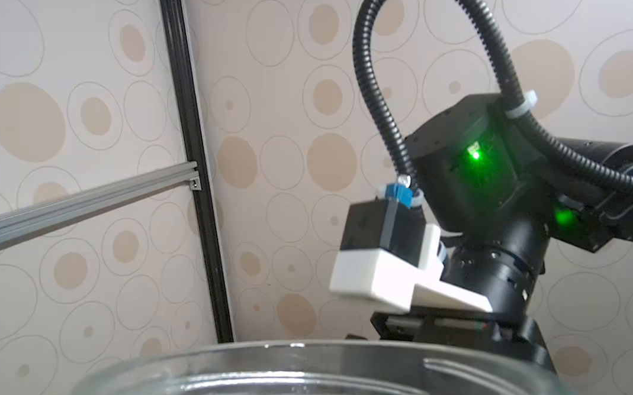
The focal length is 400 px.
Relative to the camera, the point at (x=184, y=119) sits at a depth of 0.90 metres.
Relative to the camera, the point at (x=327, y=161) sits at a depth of 0.80 metres.
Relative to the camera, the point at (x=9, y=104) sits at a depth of 0.60 metres.
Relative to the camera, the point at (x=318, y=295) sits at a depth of 0.87 metres.
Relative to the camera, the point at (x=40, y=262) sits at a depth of 0.62 metres.
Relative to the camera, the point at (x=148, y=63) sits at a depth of 0.83 metres.
